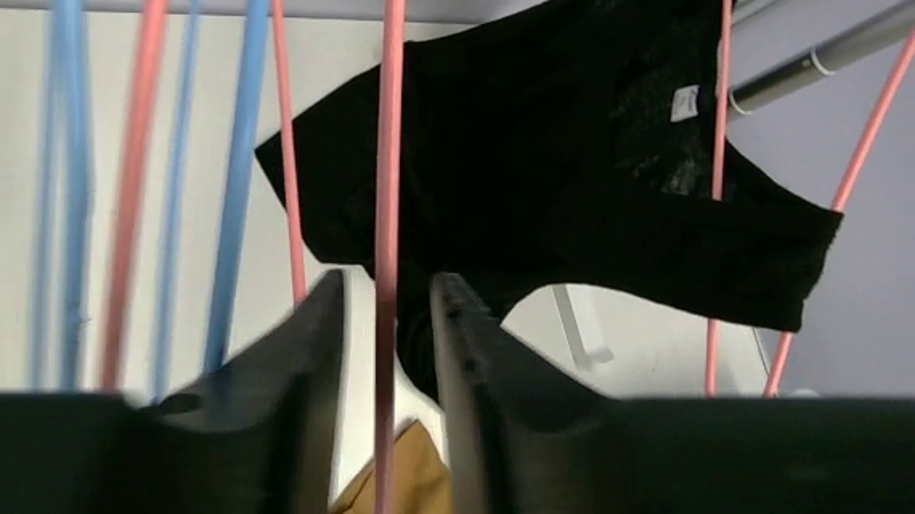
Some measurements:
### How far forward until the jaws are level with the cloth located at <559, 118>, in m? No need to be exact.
0.28

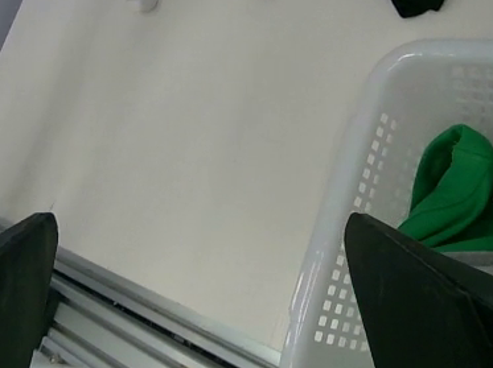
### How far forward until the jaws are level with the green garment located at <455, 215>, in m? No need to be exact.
0.11

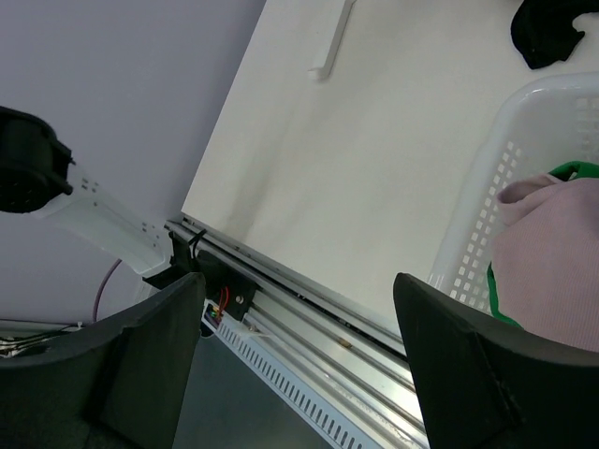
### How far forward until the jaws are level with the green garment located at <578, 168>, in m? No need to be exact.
0.14

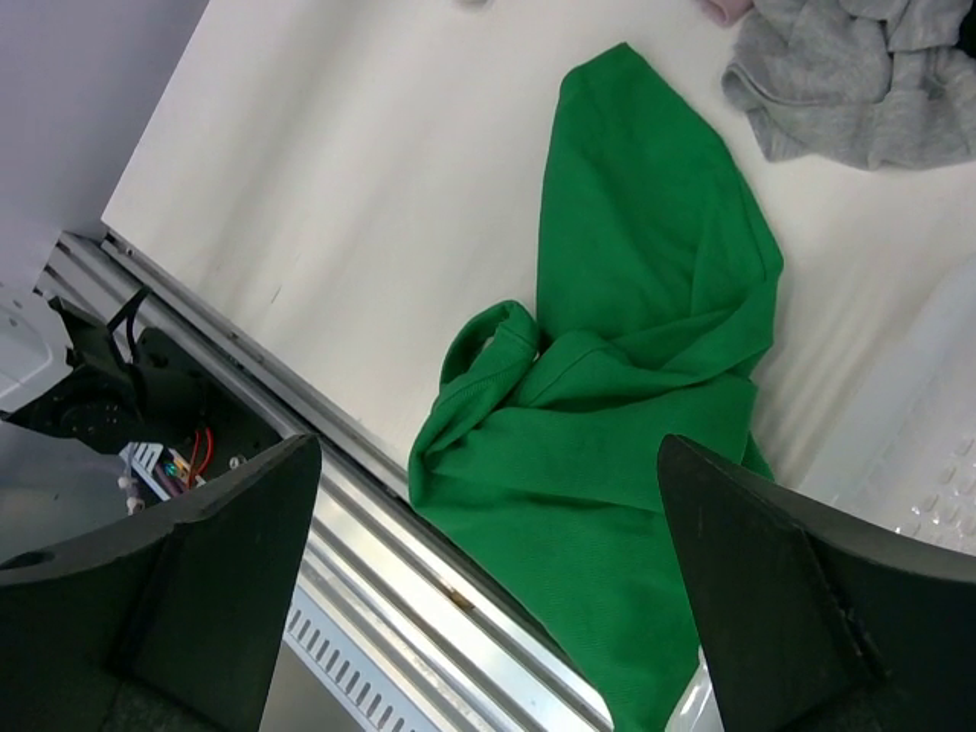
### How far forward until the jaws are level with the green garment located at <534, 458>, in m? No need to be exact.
0.09

